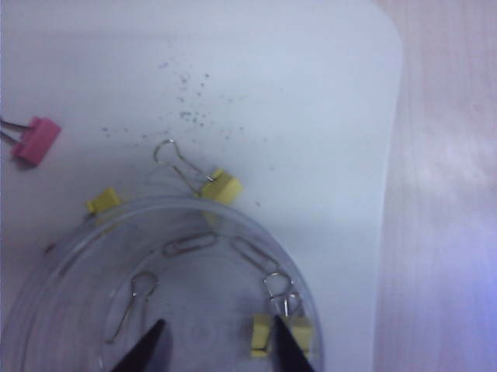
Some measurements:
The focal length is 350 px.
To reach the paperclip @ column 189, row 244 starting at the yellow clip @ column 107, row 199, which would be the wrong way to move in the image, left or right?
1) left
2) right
1)
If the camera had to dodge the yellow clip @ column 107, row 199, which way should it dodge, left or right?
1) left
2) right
2)
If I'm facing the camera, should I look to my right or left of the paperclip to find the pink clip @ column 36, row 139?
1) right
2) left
1)
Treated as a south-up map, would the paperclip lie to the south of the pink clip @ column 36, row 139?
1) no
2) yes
1)
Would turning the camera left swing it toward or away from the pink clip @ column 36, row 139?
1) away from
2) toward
2)
